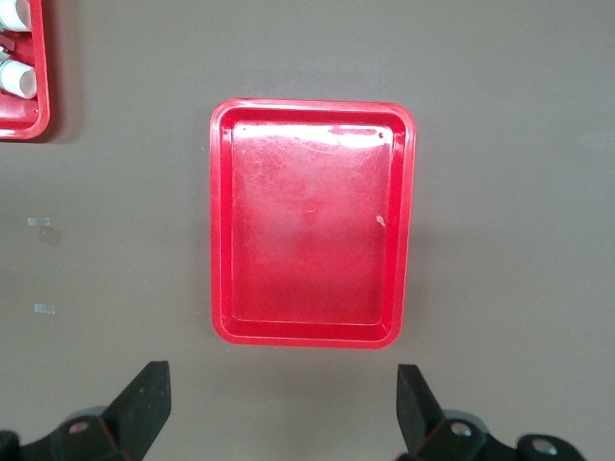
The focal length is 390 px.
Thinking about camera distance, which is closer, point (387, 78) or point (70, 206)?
point (387, 78)

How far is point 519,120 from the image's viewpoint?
0.510 meters

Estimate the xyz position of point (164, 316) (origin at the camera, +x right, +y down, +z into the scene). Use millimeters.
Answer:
(-211, 127, 573)

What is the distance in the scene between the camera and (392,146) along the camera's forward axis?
1.700ft

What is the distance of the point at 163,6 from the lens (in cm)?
50.5

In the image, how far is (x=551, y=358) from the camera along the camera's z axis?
56.2cm

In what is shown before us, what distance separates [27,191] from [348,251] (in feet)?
1.520

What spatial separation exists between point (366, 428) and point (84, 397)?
44.0cm

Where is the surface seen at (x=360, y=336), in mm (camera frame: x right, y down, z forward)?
(75, 150, 545)

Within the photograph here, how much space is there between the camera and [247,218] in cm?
54.3

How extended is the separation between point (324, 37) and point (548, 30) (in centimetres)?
29.0

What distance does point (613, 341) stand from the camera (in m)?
0.554

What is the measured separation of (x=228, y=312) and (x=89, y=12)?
441 millimetres

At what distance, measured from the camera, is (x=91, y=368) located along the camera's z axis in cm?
59.1

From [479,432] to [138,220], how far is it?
0.537 m

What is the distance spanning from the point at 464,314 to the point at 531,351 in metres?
0.118

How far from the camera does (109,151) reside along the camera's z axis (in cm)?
53.8

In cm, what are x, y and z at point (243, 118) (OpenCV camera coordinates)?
(-8.5, -14.9, 51.7)

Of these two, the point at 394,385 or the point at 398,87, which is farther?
the point at 394,385

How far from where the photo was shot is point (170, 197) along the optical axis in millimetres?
545

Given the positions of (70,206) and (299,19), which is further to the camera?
(70,206)

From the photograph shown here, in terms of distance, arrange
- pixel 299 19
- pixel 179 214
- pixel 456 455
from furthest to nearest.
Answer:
pixel 179 214 → pixel 299 19 → pixel 456 455

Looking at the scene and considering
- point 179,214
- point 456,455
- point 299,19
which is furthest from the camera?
point 179,214
